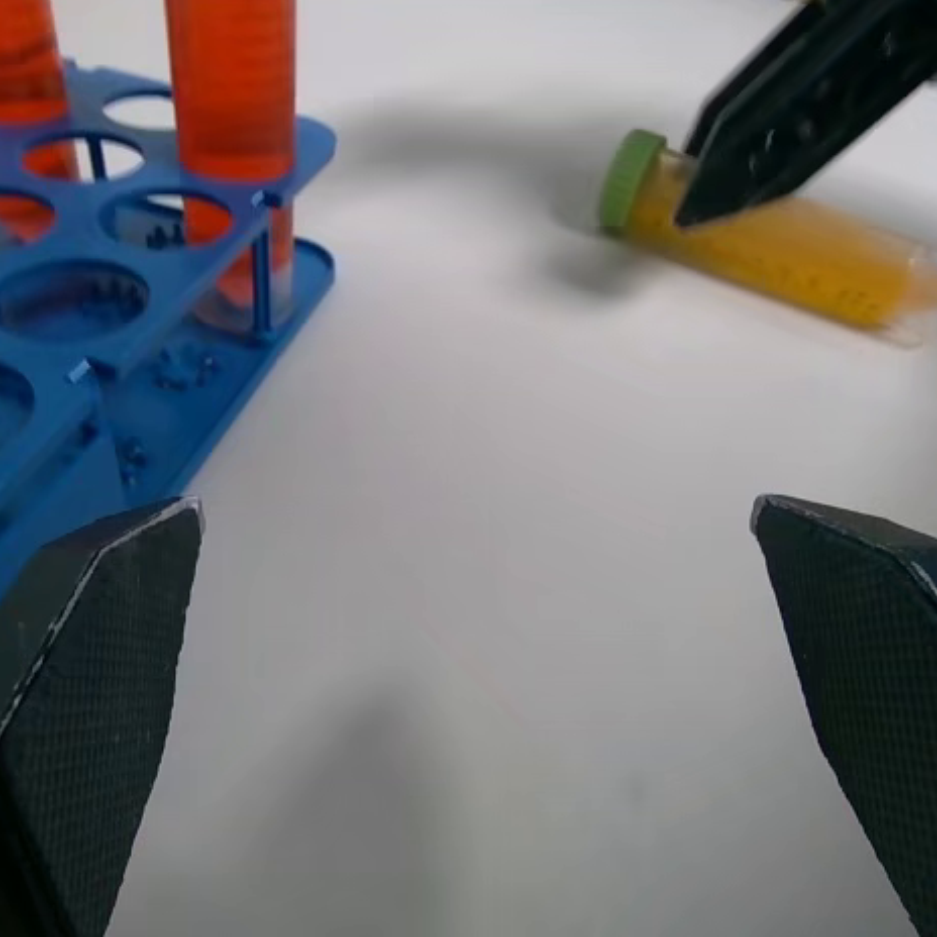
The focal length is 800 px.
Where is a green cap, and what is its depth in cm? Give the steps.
Position in the image: (641, 148)
Edge pixels: (602, 225), (649, 134)
Size in pixels = sqrt((649 - 602)^2 + (225 - 134)^2) = 102 px
Real size ≈ 3.2 cm
Distance = focal length * real size / size in pixels = 800 * 3.2 / 102 = 25.1 cm
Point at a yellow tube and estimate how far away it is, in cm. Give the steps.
Position in the image: (798, 251)
Edge pixels: (610, 175), (935, 310)
Size in pixels = sqrt((935 - 610)^2 + (310 - 175)^2) = 352 px
Real size ≈ 11.2 cm
Distance = focal length * real size / size in pixels = 800 * 11.2 / 352 = 25.5 cm
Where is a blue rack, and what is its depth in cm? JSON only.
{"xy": [57, 392], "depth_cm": 12.5}
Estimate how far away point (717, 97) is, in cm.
23.9
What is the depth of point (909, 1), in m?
0.18
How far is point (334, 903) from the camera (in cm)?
11.4
